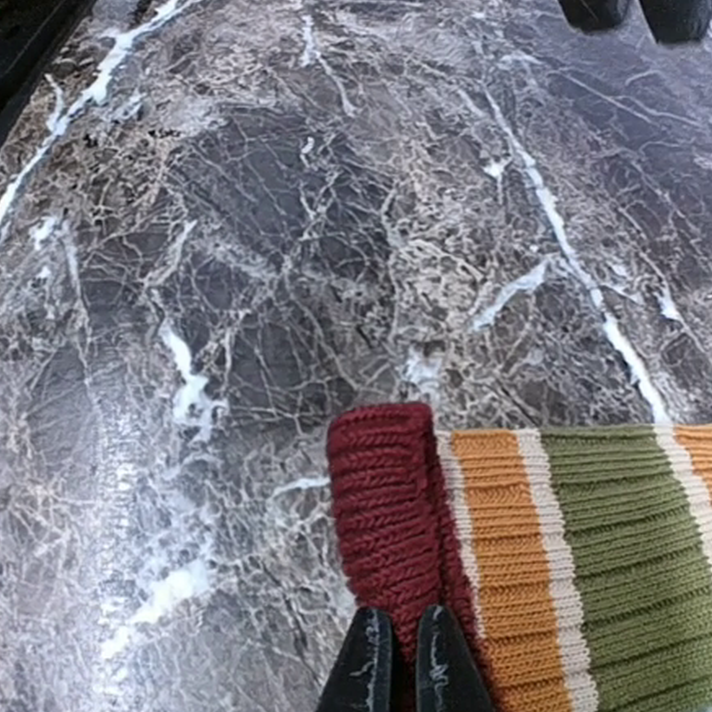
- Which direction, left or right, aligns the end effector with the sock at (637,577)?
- Right
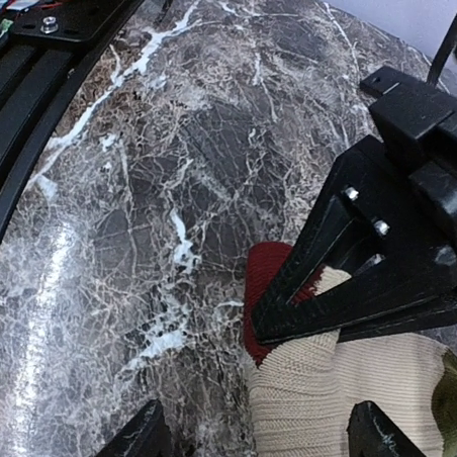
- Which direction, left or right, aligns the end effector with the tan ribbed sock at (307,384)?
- Right
